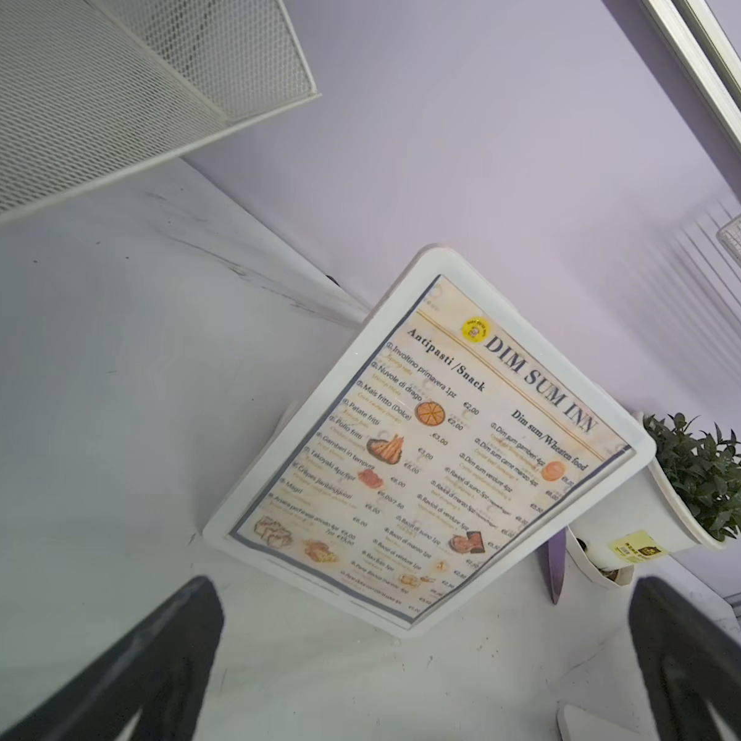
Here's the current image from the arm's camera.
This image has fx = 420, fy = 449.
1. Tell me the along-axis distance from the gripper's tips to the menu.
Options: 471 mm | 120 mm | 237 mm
120 mm
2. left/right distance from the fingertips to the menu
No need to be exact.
Right: 13 mm.
